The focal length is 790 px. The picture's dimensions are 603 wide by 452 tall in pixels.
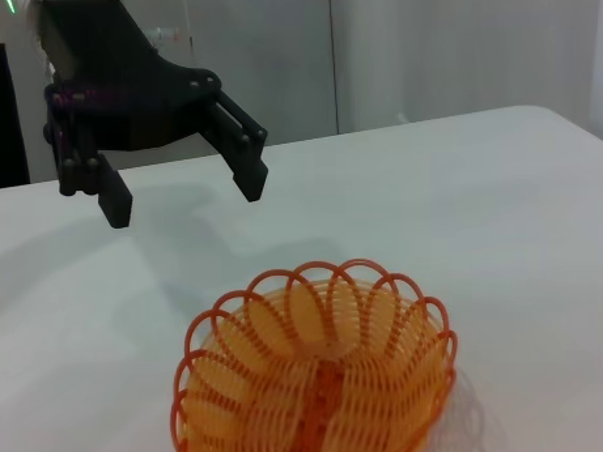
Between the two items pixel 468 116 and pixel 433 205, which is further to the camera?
pixel 468 116

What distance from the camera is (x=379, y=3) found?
1.884 metres

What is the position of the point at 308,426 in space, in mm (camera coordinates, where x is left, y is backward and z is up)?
(-4, -435, -111)

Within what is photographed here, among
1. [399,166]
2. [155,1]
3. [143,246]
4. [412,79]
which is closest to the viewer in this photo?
[143,246]

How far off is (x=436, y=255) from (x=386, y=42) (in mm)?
1372

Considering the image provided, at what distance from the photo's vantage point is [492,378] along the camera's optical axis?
472 mm

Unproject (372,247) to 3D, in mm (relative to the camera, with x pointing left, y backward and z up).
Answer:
(-55, -617, -17)

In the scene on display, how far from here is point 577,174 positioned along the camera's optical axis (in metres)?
0.718

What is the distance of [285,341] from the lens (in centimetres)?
48.9

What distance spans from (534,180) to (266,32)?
1.659 metres

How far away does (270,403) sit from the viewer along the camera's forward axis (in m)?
0.453

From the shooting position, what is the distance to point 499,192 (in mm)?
693

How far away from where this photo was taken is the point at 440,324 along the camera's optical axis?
52.2cm

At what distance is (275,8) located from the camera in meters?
2.241

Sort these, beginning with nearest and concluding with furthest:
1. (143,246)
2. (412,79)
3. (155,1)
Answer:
1. (143,246)
2. (412,79)
3. (155,1)

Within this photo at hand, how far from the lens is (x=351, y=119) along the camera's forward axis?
7.506 ft

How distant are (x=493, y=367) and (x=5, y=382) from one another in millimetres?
301

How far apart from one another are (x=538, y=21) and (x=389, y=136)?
542 millimetres

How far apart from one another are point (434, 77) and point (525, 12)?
1.305 ft

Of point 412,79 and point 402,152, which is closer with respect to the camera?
point 402,152

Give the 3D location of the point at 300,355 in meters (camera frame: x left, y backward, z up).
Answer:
(0.001, -0.486, -0.080)

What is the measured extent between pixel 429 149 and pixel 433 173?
54 mm

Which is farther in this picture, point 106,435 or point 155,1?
point 155,1
